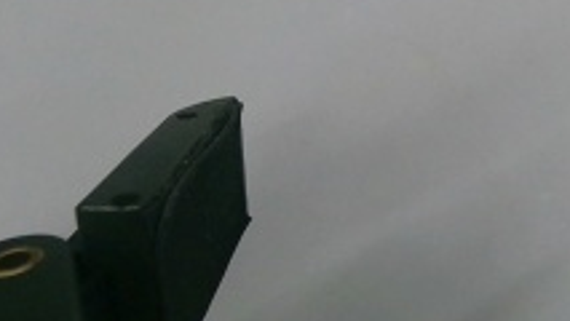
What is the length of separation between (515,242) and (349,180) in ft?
0.138

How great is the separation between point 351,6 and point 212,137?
0.093 m

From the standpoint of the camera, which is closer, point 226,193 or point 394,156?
point 226,193

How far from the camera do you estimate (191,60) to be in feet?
0.532

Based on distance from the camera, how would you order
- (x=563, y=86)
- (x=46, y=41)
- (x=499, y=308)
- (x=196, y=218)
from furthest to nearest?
(x=46, y=41) → (x=563, y=86) → (x=499, y=308) → (x=196, y=218)

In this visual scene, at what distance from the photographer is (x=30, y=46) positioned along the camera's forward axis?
169mm

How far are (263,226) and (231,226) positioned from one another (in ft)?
0.152

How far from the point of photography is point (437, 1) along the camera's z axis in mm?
164

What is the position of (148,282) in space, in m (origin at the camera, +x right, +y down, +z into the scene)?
(-0.015, 0.014, 0.072)

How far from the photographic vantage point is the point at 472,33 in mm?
158

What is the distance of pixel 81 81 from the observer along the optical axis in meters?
0.162

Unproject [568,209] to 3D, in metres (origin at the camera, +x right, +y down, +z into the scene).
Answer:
(0.069, 0.012, 0.134)

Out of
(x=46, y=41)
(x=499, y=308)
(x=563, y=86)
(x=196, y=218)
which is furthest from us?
(x=46, y=41)

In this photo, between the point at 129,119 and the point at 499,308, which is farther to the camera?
the point at 129,119

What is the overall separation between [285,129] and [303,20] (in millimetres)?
36

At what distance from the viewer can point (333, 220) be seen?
139 millimetres

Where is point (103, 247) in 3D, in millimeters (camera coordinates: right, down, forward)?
(-20, 10, 71)

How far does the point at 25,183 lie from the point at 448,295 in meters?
0.103

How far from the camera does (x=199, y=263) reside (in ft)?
0.269

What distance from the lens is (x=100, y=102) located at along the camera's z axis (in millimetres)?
159

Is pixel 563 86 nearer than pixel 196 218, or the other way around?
pixel 196 218

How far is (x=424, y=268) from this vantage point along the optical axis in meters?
0.132

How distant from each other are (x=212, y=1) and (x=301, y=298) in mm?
89
